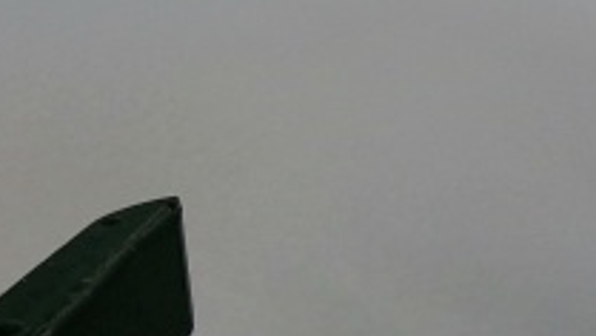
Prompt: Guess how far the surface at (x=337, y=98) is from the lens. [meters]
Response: About 0.252m.

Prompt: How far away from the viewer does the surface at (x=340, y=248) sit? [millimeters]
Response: About 185mm.

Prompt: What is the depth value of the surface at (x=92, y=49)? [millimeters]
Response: About 304mm.

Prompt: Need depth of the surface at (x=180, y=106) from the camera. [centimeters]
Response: About 25.7cm.

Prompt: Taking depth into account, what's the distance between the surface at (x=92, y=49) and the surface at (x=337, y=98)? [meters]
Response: About 0.123m.

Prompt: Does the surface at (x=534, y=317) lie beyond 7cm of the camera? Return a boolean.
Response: True

